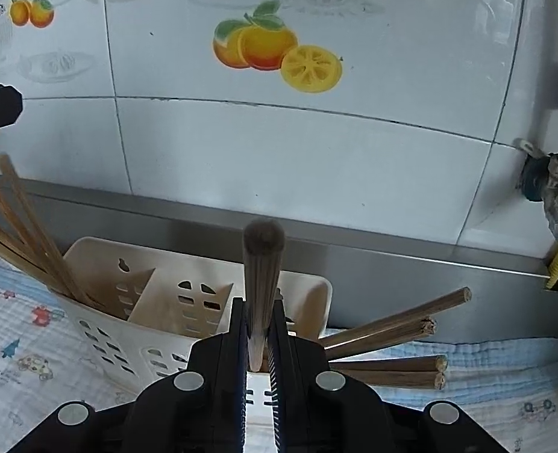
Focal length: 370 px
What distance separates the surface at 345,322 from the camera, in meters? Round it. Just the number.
0.38
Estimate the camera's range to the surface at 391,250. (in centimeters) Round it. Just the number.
32
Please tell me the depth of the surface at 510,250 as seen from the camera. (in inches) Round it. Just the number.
13
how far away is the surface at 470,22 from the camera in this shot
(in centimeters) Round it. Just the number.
21
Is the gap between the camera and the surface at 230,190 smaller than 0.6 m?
yes
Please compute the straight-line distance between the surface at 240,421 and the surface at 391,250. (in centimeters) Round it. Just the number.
27
